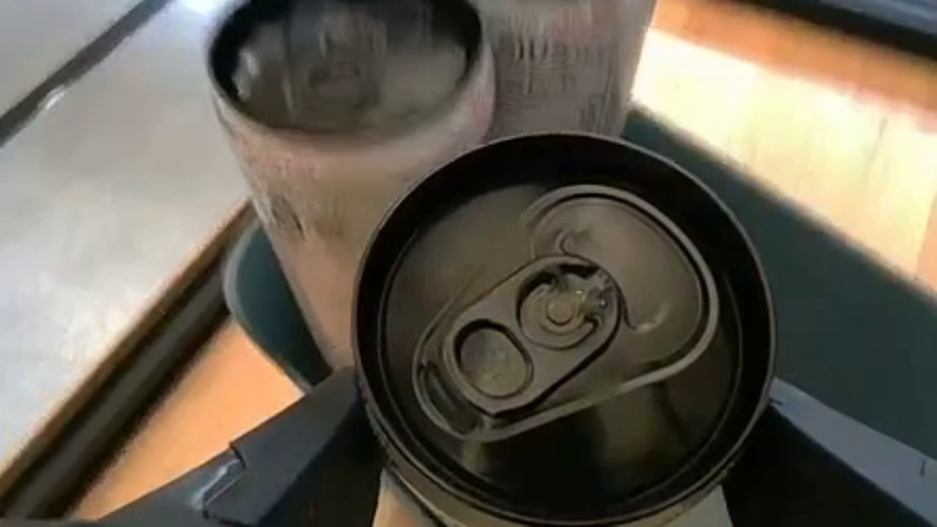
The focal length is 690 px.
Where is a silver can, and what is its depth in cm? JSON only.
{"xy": [349, 52], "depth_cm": 13.5}
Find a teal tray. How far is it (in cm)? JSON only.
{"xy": [882, 349], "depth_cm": 20.8}
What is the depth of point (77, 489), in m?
0.24
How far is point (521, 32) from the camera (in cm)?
15.1
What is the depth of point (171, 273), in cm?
27.6
